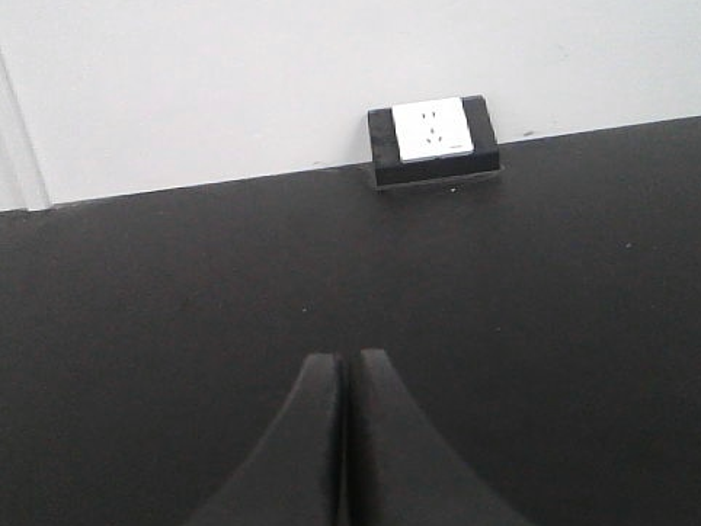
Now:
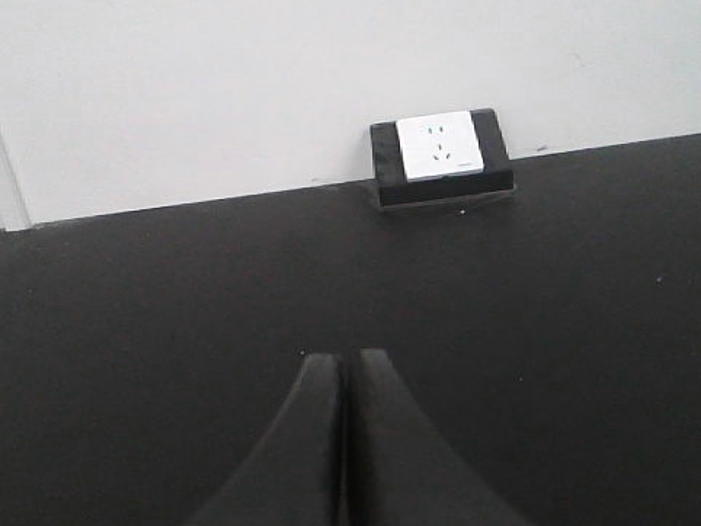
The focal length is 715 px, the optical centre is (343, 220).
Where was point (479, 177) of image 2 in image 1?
[468, 159]
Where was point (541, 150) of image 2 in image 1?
[528, 135]
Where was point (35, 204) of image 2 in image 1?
[55, 185]
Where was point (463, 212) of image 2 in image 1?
[453, 191]
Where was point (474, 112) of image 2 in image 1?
[465, 99]
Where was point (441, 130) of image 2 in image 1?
[434, 115]
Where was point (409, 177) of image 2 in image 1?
[404, 159]
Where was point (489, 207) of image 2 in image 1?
[477, 186]
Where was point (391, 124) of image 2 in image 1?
[387, 110]
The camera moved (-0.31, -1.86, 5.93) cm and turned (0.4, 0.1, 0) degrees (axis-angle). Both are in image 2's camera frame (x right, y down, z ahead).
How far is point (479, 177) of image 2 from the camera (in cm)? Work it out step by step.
Match in image 1: (468, 159)
Lens distortion: small
With the camera's turn undone = (468, 159) rotated by (-0.4, -0.1, 0) degrees = (467, 164)
Shift in y = 164 - 177 = -13 px
Pixels from centre = 164 - 220 = -56 px
Depth = (focal length * move down - pixels from centre * move ahead) / shift = (715 * (-1.86) - (-56) * 5.93) / (-13) = (-1329.9 - (-332.08)) / (-13) = -997.82 / (-13) = 76.8 cm
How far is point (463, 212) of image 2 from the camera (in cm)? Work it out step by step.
Match in image 1: (453, 191)
Lens distortion: small
With the camera's turn undone = (453, 191) rotated by (-0.4, -0.1, 0) degrees = (452, 196)
Shift in y = 196 - 212 = -16 px
Pixels from centre = 196 - 220 = -24 px
Depth = (focal length * move down - pixels from centre * move ahead) / shift = (715 * (-1.86) - (-24) * 5.93) / (-16) = (-1329.9 - (-142.32)) / (-16) = -1187.58 / (-16) = 74.2 cm
